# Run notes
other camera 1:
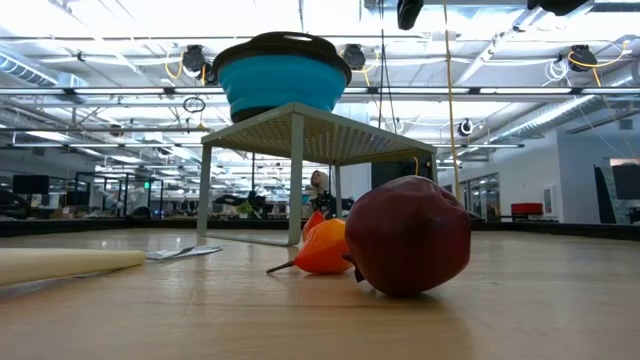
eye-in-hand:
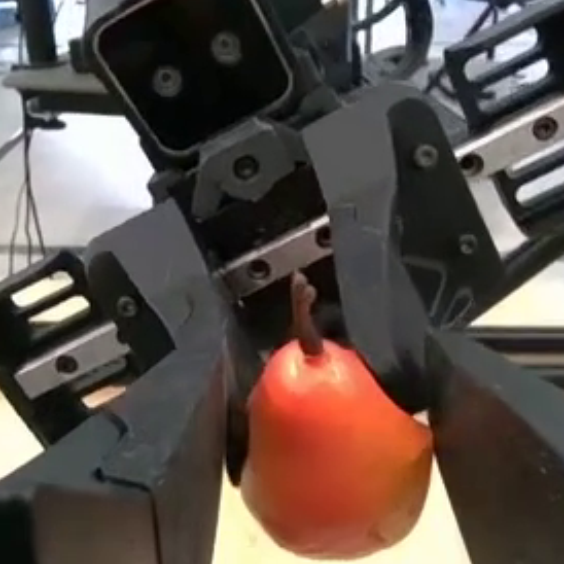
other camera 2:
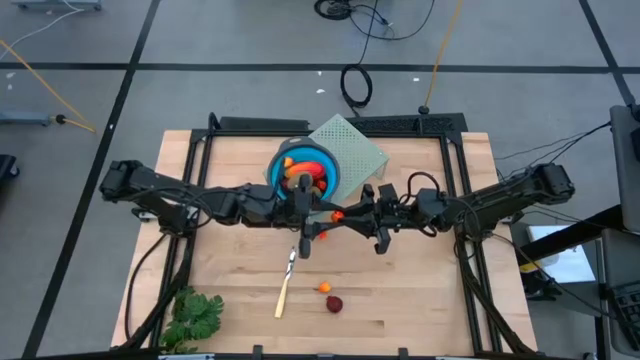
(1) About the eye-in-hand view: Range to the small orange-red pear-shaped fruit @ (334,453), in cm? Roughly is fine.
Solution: 9
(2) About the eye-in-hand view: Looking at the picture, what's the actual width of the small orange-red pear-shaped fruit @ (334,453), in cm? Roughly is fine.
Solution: 3
